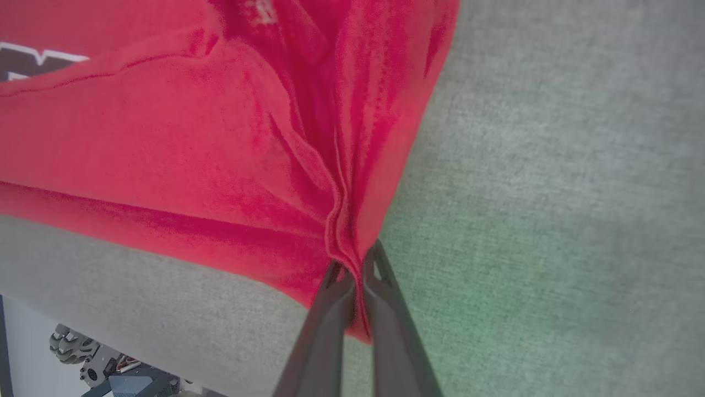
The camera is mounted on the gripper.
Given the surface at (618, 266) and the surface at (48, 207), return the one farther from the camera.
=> surface at (48, 207)
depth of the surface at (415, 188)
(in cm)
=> 10.1
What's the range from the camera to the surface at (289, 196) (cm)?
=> 10.7
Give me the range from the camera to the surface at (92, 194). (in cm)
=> 13.0
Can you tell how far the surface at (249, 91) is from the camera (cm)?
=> 10.5
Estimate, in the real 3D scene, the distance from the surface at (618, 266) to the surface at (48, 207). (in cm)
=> 26.1
